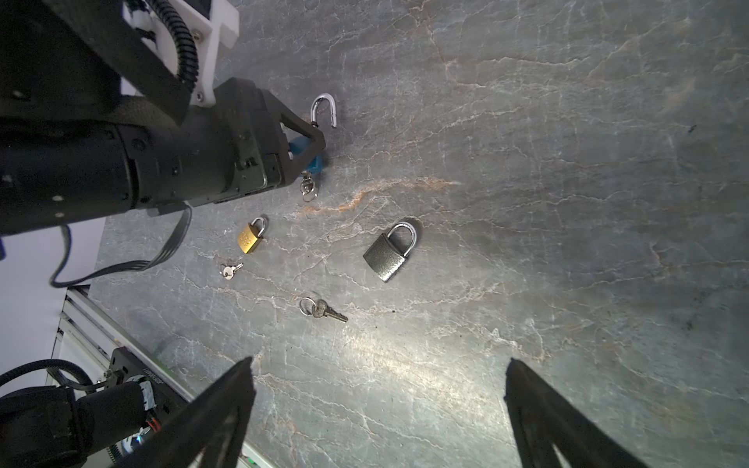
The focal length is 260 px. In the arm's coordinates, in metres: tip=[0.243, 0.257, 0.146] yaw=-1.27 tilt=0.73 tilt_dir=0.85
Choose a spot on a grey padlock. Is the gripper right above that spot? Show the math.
Grey padlock: at (383, 256)
Going straight down, the gripper lands at: (445, 312)
Gap right in the picture ≈ -0.049 m
Gap up in the picture ≈ 0.044 m
Picture right, in the arm's axes = (cos(yaw), sin(yaw)) = (cos(-1.27), sin(-1.27)) = (0.296, -0.955)
Picture up, in the arm's axes = (-sin(yaw), cos(yaw)) = (0.955, 0.296)
Move = gap right × picture right + gap up × picture up = -0.049 × (0.296, -0.955) + 0.044 × (0.955, 0.296) = (0.028, 0.060) m
Target = tip + move = (0.243, 0.257) + (0.028, 0.060) = (0.271, 0.317) m
Length of the move = √(0.028² + 0.060²) = 0.066 m
Lined up (within 0.02 m)? 0.066 ≥ 0.02, so no
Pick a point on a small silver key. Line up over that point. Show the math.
Small silver key: at (230, 270)
Going straight down, the gripper lands at: (445, 312)
Gap right in the picture ≈ -0.260 m
Gap up in the picture ≈ 0.032 m
Picture right, in the arm's axes = (cos(yaw), sin(yaw)) = (cos(-1.27), sin(-1.27)) = (0.296, -0.955)
Picture up, in the arm's axes = (-sin(yaw), cos(yaw)) = (0.955, 0.296)
Move = gap right × picture right + gap up × picture up = -0.260 × (0.296, -0.955) + 0.032 × (0.955, 0.296) = (-0.046, 0.258) m
Target = tip + move = (0.243, 0.257) + (-0.046, 0.258) = (0.197, 0.515) m
Length of the move = √((-0.046)² + 0.258²) = 0.262 m
Lined up to begin with (within 0.02 m)? 0.262 ≥ 0.02, so no
